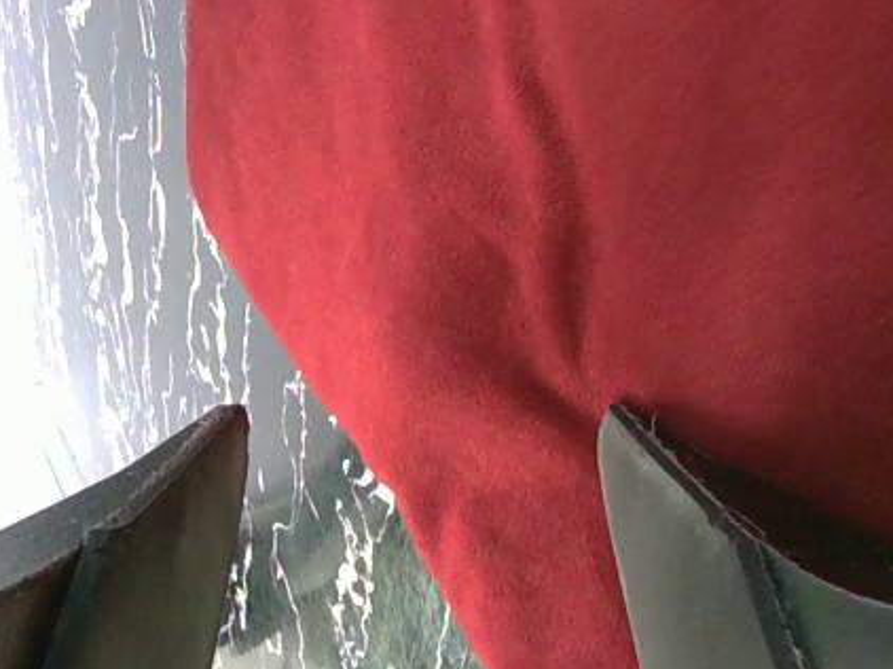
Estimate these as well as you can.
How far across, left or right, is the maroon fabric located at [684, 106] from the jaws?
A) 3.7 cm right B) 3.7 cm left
A
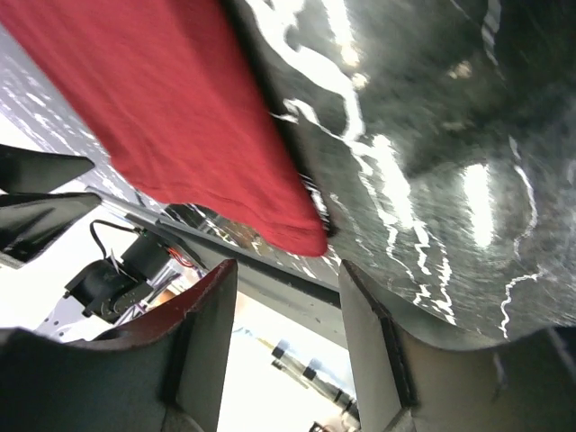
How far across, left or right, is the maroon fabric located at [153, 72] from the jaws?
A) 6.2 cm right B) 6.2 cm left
B
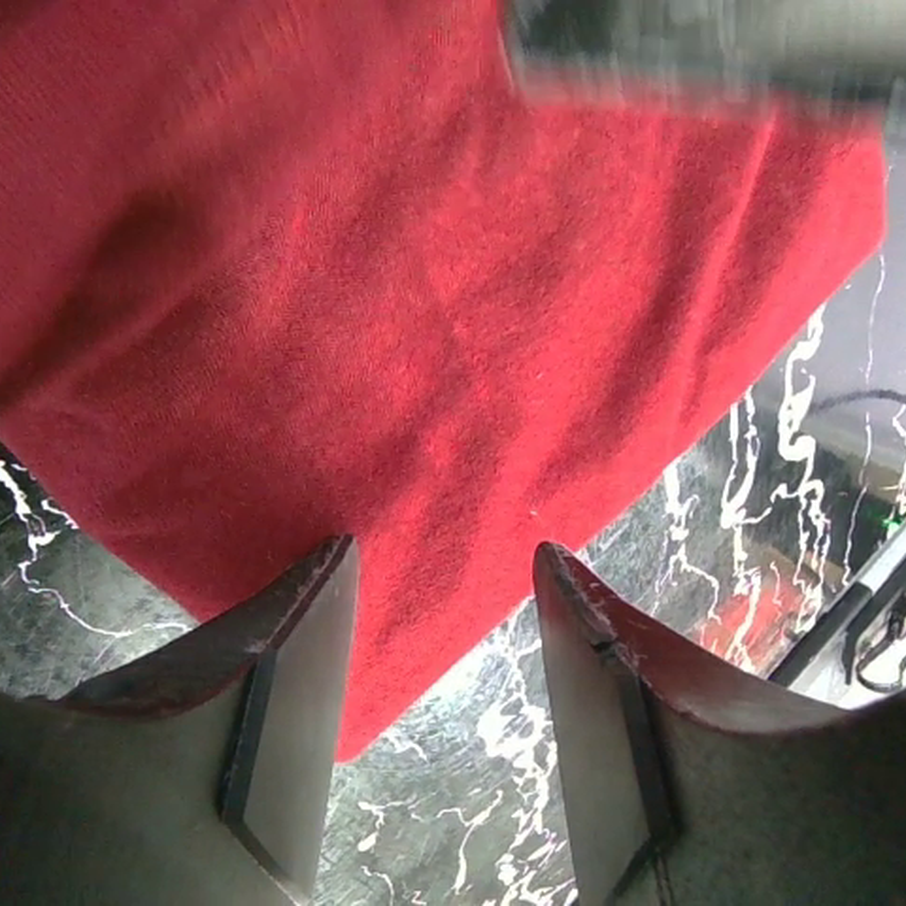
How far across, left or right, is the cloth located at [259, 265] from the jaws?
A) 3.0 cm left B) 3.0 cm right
A
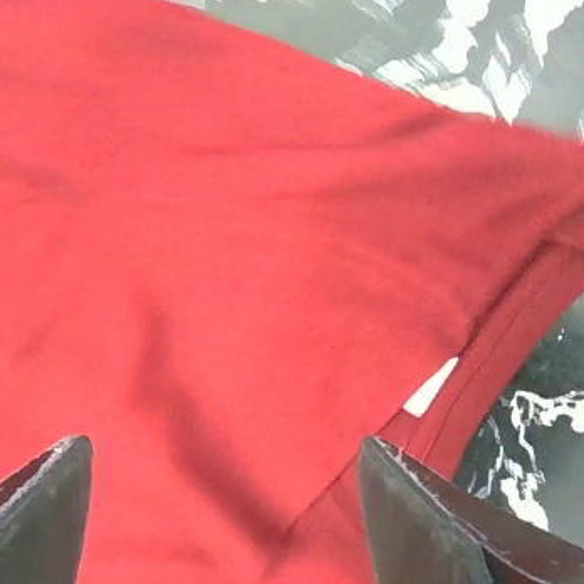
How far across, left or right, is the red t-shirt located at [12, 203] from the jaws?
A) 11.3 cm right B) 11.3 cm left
B
